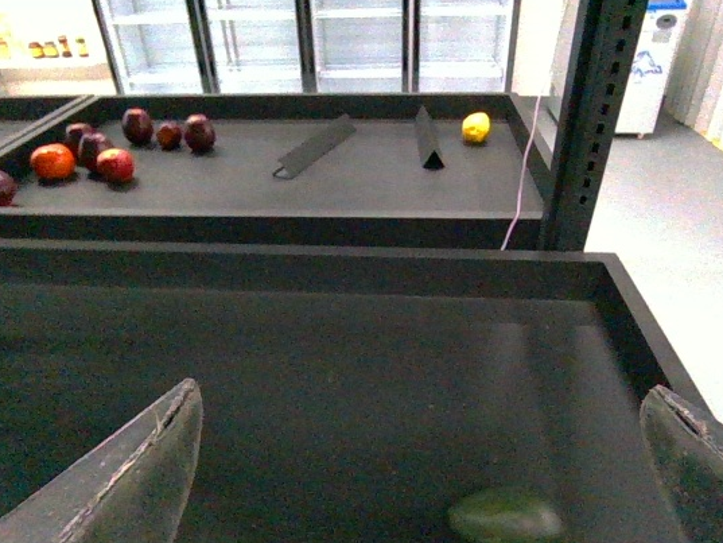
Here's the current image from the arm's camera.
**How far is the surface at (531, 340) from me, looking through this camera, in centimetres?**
Close to 71.9 centimetres.

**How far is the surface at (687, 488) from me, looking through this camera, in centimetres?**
Close to 8.5 centimetres.

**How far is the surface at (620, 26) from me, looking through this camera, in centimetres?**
Close to 61.1 centimetres.

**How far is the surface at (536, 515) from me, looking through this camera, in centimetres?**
Close to 45.1 centimetres.

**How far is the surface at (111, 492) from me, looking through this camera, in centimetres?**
Close to 7.2 centimetres.

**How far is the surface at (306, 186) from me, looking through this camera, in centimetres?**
Close to 113.4 centimetres.

